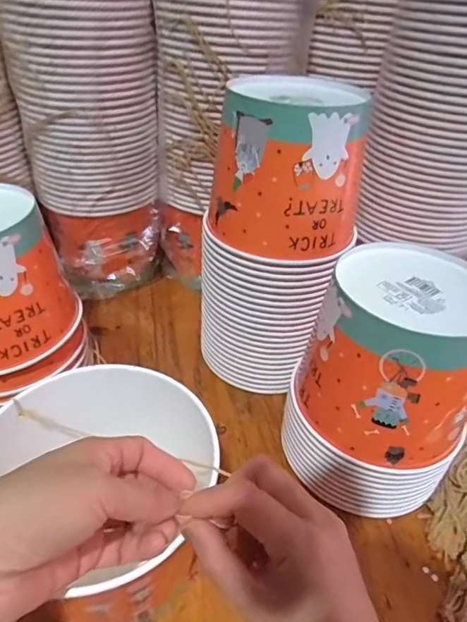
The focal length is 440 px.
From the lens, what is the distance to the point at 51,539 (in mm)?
189

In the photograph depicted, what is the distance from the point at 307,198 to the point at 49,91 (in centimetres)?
30.6

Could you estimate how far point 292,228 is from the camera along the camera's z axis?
0.394 m

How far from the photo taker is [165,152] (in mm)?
557

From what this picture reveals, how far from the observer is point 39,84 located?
462 mm

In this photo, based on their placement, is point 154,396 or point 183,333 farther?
point 183,333

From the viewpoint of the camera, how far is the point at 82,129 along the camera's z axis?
0.492m

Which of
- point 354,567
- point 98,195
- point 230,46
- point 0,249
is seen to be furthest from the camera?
point 98,195

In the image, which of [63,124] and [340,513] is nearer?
[340,513]

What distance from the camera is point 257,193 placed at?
38.6 centimetres

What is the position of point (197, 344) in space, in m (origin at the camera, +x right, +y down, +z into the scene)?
(-0.047, 0.044, 0.567)

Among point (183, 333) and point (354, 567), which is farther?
point (183, 333)

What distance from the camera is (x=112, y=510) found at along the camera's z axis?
0.209m

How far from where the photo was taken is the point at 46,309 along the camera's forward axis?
0.432 m

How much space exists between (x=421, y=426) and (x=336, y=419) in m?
0.064

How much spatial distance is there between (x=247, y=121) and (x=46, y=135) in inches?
10.45

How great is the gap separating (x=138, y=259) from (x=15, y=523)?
48.5 centimetres

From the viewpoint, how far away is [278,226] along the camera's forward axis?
15.55 inches

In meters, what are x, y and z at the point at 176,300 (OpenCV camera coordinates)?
(-0.084, -0.016, 0.642)

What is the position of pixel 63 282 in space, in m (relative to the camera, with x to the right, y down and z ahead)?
(-0.180, -0.030, 0.462)

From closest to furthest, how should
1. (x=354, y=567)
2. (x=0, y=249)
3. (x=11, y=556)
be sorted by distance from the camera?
(x=11, y=556) → (x=354, y=567) → (x=0, y=249)

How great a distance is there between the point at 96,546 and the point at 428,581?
28.5cm

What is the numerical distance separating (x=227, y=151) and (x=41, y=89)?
0.231 m
